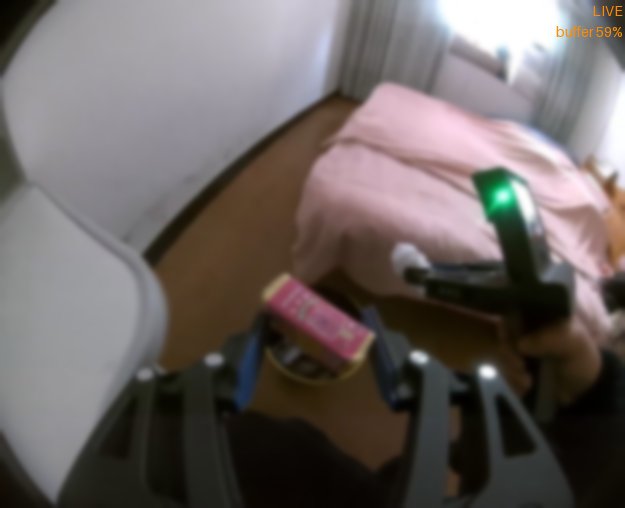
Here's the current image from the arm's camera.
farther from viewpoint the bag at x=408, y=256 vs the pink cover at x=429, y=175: The pink cover
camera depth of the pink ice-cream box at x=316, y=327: 9.5 cm
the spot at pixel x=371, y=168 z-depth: 61.0 cm
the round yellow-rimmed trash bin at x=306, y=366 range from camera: 59.1 cm
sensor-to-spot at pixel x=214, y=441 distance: 4.0 cm
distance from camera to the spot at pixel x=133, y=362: 8.3 cm
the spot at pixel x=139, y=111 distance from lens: 48.1 cm
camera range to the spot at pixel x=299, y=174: 126.5 cm
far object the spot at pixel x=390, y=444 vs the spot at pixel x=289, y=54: The spot at pixel x=289, y=54
